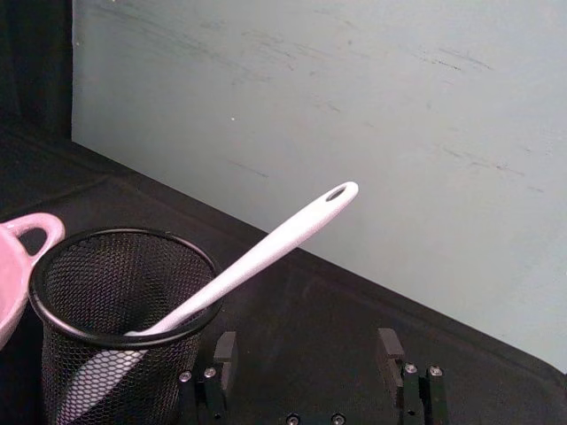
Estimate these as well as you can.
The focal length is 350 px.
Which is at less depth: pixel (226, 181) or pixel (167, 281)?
Pixel (167, 281).

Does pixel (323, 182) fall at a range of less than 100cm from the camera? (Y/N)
Y.

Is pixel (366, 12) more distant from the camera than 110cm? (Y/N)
N.

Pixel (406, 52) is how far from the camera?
Approximately 59.7cm.

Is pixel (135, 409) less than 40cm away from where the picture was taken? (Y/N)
Y.

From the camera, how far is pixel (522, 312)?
Approximately 69.8cm.

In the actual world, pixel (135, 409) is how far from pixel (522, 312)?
Approximately 77.2cm.

